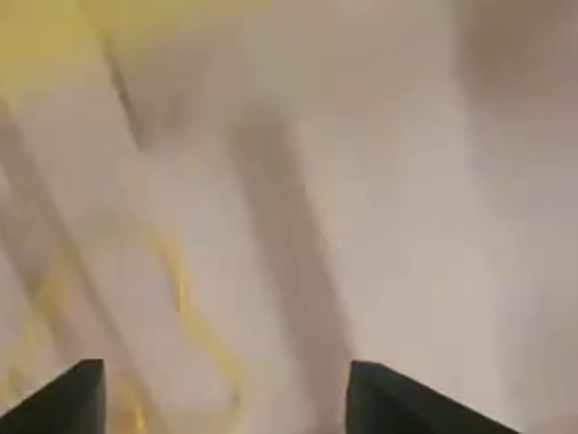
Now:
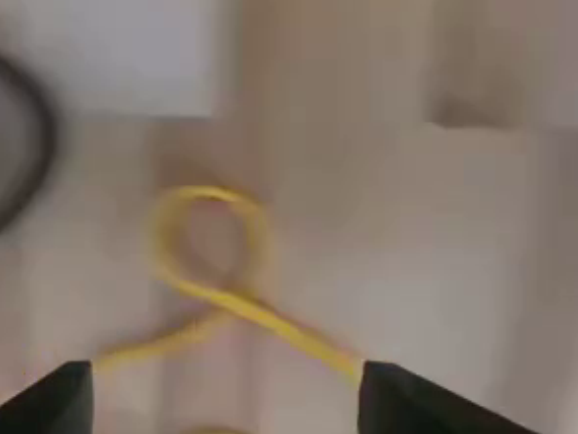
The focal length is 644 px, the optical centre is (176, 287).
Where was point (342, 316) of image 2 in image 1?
[150, 283]
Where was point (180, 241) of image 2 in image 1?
[28, 266]
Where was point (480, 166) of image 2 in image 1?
[185, 161]
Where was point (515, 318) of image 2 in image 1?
[264, 251]
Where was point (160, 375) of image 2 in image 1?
[60, 352]
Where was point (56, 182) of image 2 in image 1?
out of view
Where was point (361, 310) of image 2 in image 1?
[160, 276]
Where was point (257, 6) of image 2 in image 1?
out of view
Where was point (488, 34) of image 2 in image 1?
[144, 77]
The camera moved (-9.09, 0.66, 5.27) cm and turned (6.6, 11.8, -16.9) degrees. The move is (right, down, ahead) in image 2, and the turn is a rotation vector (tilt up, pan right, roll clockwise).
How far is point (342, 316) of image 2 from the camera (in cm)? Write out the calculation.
Match in image 1: (150, 283)
Lens distortion: small
With the camera's turn undone = (150, 283) rotated by (-6.6, -11.8, 16.9) degrees = (7, 330)
Shift in x = 7 - 342 = -335 px
Pixels from centre = 7 - 176 = -169 px
Depth = (focal length * move right - pixels from centre * move ahead) / shift = (644 * (-9.09) - (-169) * 5.27) / (-335) = (-5853.96 - (-890.63)) / (-335) = -4963.33 / (-335) = 14.8 cm
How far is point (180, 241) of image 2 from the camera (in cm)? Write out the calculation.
Match in image 1: (28, 266)
Lens distortion: small
With the camera's turn undone = (28, 266) rotated by (-6.6, -11.8, 16.9) degrees = (-116, 275)
Shift in x = -116 - 180 = -296 px
Pixels from centre = -116 - 176 = -292 px
Depth = (focal length * move right - pixels from centre * move ahead) / shift = (644 * (-9.09) - (-292) * 5.27) / (-296) = (-5853.96 - (-1538.84)) / (-296) = -4315.12 / (-296) = 14.6 cm
